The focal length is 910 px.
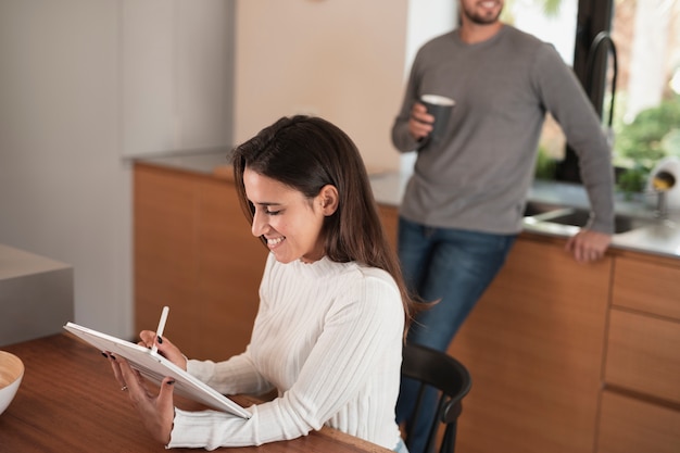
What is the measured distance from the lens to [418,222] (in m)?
2.41

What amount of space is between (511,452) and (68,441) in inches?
59.6

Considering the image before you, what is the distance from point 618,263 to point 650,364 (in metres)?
0.26

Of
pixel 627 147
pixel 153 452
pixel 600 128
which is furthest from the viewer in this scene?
pixel 627 147

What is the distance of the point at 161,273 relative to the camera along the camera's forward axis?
339 cm

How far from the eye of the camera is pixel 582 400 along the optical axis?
2.39 metres

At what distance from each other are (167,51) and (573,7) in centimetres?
146

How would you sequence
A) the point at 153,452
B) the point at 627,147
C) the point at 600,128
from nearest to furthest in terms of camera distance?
the point at 153,452 < the point at 600,128 < the point at 627,147

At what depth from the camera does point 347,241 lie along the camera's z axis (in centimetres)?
147

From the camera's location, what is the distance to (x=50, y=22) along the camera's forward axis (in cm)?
306

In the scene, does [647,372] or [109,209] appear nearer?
[647,372]

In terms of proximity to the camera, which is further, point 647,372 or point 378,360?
point 647,372

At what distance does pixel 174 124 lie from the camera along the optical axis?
3500 mm

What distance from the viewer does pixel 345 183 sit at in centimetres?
145

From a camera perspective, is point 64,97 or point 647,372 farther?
point 64,97

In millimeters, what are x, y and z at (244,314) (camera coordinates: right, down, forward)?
(-324, 300, 3115)

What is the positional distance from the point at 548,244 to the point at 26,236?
1.80 m

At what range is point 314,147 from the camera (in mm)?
1438

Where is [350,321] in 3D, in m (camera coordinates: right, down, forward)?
(0.02, 0.15, 1.41)

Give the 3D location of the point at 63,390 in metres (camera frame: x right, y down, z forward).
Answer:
(-0.46, 0.27, 1.53)

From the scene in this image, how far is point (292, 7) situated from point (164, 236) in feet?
3.19

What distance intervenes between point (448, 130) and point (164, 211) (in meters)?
1.33

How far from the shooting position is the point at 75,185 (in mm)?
3270
